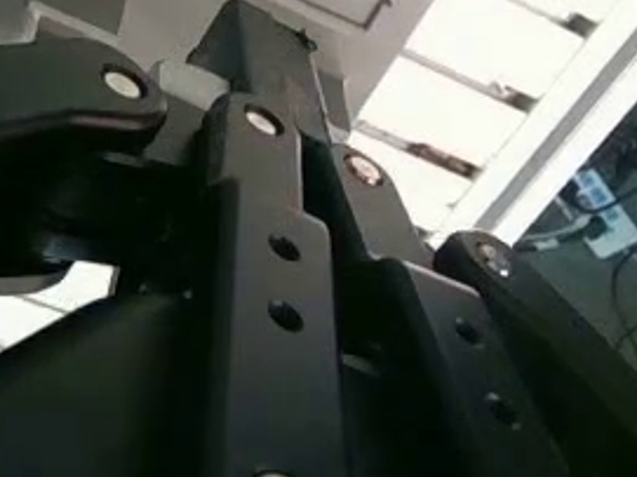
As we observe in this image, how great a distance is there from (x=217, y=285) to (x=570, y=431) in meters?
0.049

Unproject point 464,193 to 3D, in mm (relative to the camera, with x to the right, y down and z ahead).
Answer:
(64, -21, 429)

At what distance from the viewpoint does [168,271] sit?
0.353 ft

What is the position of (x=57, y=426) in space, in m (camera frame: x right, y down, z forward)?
(-0.020, 0.015, 0.073)

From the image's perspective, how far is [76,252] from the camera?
11.4cm

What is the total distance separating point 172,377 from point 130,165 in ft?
0.113

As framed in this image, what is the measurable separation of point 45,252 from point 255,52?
5.6cm

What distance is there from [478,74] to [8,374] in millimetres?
335

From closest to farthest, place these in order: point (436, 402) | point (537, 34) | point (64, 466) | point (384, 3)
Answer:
point (64, 466), point (436, 402), point (384, 3), point (537, 34)

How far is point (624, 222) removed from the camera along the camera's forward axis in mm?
1458

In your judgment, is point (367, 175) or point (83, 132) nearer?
point (83, 132)

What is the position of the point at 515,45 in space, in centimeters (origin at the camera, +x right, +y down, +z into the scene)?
(7.9, -7.8, 38.0)

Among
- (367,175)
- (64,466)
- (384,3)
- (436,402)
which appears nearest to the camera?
(64,466)

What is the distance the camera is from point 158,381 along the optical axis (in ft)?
0.272

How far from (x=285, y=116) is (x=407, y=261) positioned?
0.117ft

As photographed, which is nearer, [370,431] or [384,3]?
[370,431]

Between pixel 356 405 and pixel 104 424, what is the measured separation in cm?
2.8

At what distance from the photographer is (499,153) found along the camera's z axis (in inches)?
16.31

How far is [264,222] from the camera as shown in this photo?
0.324ft

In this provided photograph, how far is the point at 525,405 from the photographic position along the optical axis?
95 mm

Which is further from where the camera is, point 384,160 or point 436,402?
point 384,160

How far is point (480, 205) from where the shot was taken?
1.411ft

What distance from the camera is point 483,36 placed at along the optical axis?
1.233 feet
